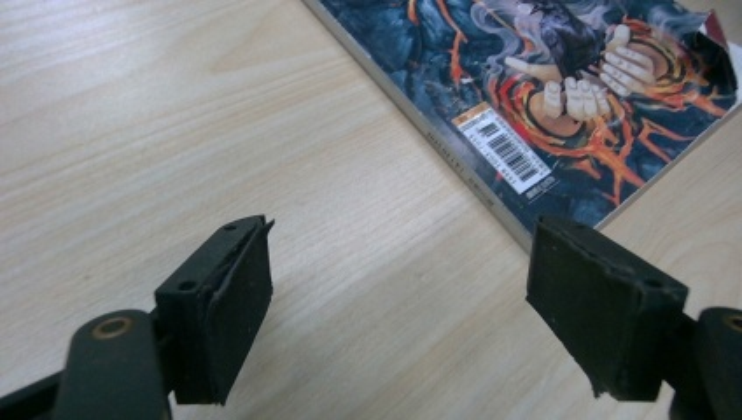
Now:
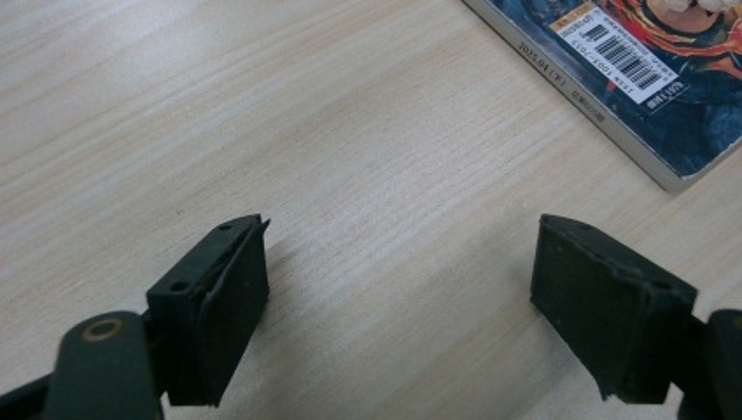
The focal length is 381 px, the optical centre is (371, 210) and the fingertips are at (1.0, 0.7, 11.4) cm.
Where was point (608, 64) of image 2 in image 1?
[497, 157]
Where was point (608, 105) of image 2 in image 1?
[496, 193]
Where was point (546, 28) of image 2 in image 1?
[449, 122]
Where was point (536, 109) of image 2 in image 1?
[438, 191]
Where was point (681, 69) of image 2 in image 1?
[554, 165]
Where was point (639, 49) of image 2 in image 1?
[522, 147]
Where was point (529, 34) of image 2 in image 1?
[435, 125]
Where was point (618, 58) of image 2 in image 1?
[505, 153]
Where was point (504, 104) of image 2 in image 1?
[411, 185]
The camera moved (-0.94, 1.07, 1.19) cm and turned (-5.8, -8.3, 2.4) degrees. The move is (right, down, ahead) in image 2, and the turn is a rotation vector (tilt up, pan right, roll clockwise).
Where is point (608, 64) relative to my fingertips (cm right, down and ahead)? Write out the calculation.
In image 1: (497, 157)
Lens distortion: small
Without the rotation = (497, 157) rotated by (5.8, 8.3, -2.4) degrees = (562, 105)
Disparity in x = 562 - 608 = -46 px
Pixels from centre = 562 - 371 = 191 px
Depth = (focal length * move right - pixels from centre * move ahead) / disparity = (381 * (-0.94) - 191 * 1.19) / (-46) = (-358.14 - 227.29) / (-46) = -585.43 / (-46) = 12.7 cm
Right of the camera = (x - centre x) * depth / focal length = (608 - 371) * 12.7 / 381 = 7.9 cm
Down from the camera = (y - centre y) * depth / focal length = (64 - 210) * 12.7 / 381 = -4.9 cm
From the fingertips = (right, down, depth) - fingertips = (7.9, -4.9, 12.7) - (1.0, 0.7, 11.4) = (6.9, -5.6, 1.3) cm
Is that point where the fingertips would close? no
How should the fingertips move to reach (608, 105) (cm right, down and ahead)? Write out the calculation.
In image 1: (496, 193)
Lens distortion: small
Without the rotation = (496, 193) rotated by (5.8, 8.3, -2.4) degrees = (561, 145)
Disparity in x = 561 - 608 = -47 px
Pixels from centre = 561 - 371 = 190 px
Depth = (focal length * move right - pixels from centre * move ahead) / disparity = (381 * (-0.94) - 190 * 1.19) / (-47) = (-358.14 - 226.1) / (-47) = -584.24 / (-47) = 12.4 cm
Right of the camera = (x - centre x) * depth / focal length = (608 - 371) * 12.4 / 381 = 7.7 cm
Down from the camera = (y - centre y) * depth / focal length = (105 - 210) * 12.4 / 381 = -3.4 cm
From the fingertips = (right, down, depth) - fingertips = (7.7, -3.4, 12.4) - (1.0, 0.7, 11.4) = (6.7, -4.1, 1.0) cm
Is that point where the fingertips would close? no
